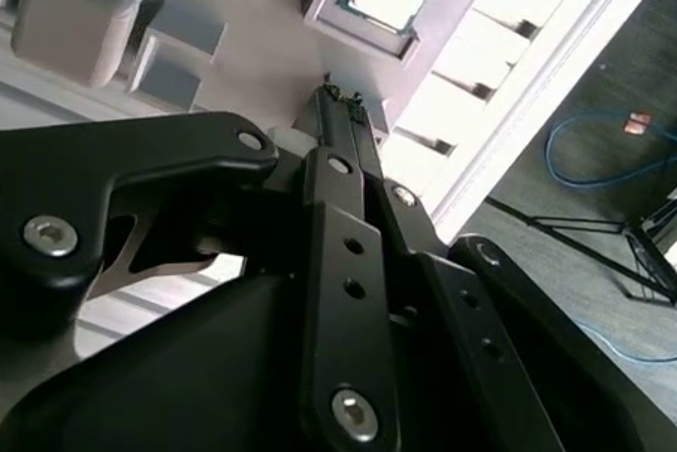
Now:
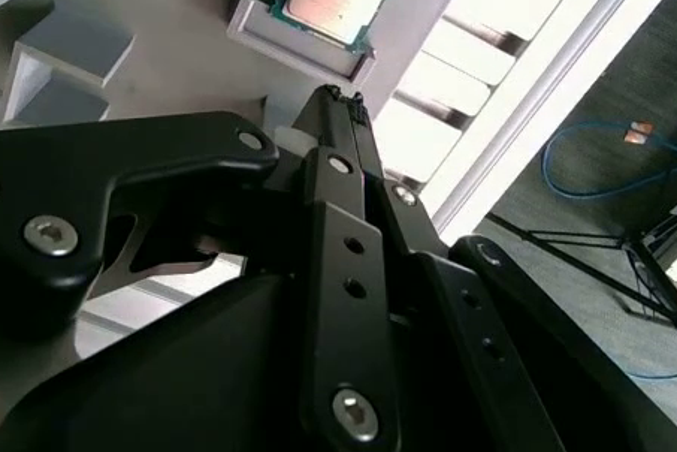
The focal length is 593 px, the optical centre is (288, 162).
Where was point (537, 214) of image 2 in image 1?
[540, 202]
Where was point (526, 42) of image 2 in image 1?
[538, 29]
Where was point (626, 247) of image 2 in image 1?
[627, 232]
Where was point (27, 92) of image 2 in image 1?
[147, 67]
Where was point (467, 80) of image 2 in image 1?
[490, 59]
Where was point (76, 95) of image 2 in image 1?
[174, 72]
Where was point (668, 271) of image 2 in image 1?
[667, 255]
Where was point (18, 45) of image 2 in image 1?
[149, 31]
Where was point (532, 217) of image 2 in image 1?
[536, 205]
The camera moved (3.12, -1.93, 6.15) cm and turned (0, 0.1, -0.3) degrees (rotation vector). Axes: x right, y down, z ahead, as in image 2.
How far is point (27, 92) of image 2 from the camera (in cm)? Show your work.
In image 1: (147, 67)
Lens distortion: small
Without the rotation = (147, 67) rotated by (0, -0.1, 0.3) degrees = (146, 66)
Shift in x = 146 − 27 = 119 px
Pixels from centre = 146 − 288 = -142 px
Depth = (focal length × move right − pixels from centre × move ahead) / shift = (593 × 3.12 − (-142) × 6.15) / 119 = (1850.16 − (-873.3)) / 119 = 2723.46 / 119 = 22.9 cm
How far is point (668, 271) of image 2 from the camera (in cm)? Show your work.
In image 1: (667, 255)
Lens distortion: small
Without the rotation = (667, 255) rotated by (0, -0.1, 0.3) degrees = (665, 257)
Shift in y = 257 − 271 = -14 px
Pixels from centre = 257 − 162 = 95 px
Depth = (focal length × move down − pixels from centre × move ahead) / shift = (593 × (-1.93) − 95 × 6.15) / (-14) = (-1144.49 − 584.25) / (-14) = -1728.74 / (-14) = 123.5 cm
